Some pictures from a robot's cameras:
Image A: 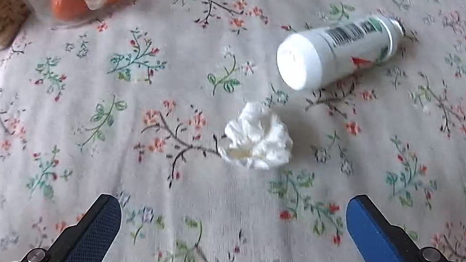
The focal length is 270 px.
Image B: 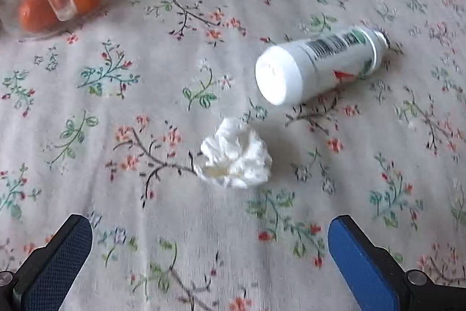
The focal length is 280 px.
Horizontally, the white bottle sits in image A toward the right.
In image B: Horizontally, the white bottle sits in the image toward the right.
